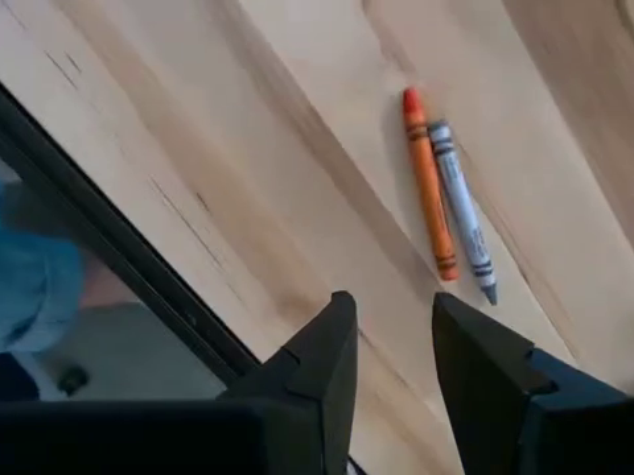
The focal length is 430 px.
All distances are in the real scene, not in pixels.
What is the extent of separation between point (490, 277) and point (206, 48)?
0.160 meters

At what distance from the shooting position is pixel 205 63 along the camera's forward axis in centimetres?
17.8

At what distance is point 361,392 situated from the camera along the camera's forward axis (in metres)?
0.220

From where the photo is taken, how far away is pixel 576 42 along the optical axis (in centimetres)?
17.1

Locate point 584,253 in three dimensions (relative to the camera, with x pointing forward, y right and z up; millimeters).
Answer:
(197, 131, -8)

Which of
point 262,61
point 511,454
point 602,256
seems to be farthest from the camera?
point 602,256

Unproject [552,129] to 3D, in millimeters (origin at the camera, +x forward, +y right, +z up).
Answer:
(181, 106, 48)

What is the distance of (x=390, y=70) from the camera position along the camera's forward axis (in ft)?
0.579

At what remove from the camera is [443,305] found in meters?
0.093

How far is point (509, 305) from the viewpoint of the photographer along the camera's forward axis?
0.205 m

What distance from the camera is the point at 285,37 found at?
0.572 feet

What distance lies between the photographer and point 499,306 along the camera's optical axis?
206mm

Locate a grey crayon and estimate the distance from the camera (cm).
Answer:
(461, 211), 18.5 cm

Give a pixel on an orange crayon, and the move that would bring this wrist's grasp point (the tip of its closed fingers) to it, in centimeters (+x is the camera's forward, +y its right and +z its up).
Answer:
(428,184), offset (7.5, 2.7, 4.2)

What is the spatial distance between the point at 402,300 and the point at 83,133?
15.7 centimetres

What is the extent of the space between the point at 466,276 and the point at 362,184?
0.224ft

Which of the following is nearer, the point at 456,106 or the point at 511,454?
the point at 511,454

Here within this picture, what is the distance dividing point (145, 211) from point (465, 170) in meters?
0.143

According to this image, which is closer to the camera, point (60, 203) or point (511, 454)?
point (511, 454)
